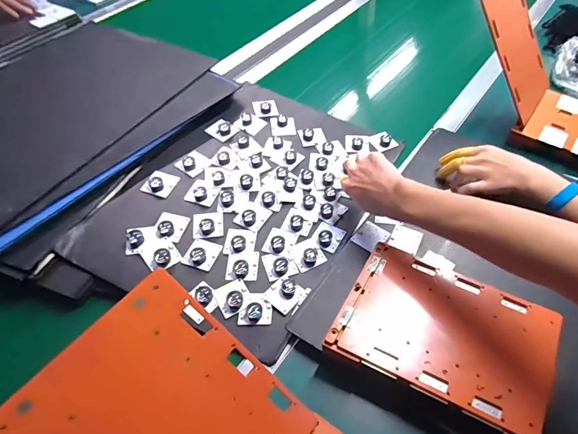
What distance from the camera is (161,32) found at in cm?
130.0

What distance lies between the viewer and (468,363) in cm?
39.6

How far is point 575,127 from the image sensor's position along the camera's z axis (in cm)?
67.0

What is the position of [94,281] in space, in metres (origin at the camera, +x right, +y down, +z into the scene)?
(-0.264, 0.093, 0.574)

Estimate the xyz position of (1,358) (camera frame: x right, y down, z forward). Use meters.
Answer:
(-0.381, 0.194, 0.569)

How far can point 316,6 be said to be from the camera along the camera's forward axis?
112.2 centimetres

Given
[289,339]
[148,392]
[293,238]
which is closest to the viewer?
[148,392]

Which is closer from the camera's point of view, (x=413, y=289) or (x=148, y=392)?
(x=148, y=392)

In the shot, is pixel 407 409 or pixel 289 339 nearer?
pixel 407 409

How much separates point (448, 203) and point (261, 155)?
39.1 cm

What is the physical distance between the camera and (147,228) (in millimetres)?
608

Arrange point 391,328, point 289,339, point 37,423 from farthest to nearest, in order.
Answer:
1. point 289,339
2. point 391,328
3. point 37,423

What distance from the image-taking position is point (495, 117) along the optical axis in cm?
76.6

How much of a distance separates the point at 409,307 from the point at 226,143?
1.485 feet

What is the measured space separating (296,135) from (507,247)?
0.480 metres

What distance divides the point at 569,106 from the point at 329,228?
53.3 centimetres

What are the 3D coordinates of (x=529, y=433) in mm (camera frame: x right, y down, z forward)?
(246, 222, 344)

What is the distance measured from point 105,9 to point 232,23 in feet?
1.249

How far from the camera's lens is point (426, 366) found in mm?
404

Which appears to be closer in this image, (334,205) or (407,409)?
(407,409)

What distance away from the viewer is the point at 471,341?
414 mm

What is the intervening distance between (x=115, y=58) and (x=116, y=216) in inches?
15.86

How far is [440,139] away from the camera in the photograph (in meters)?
0.699
